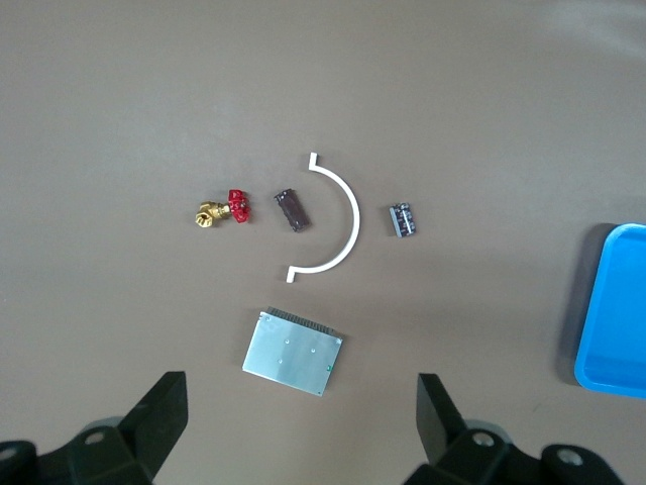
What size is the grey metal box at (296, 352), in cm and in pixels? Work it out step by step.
Real size ≈ 13.2 cm
Edge pixels: (252, 337), (334, 365)
Apparent size = √((334 − 252)² + (365 − 337)²) = 87 px
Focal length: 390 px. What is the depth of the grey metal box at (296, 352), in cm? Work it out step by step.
Distance = focal length × real size ÷ apparent size = 390 × 13.2 ÷ 87 = 59.2 cm
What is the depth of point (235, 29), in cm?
57.5
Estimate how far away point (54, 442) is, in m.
0.651
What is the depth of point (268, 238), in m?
0.610
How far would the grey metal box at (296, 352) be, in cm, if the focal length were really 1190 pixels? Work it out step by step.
Distance = focal length × real size ÷ apparent size = 1190 × 13.2 ÷ 87 = 180.6 cm
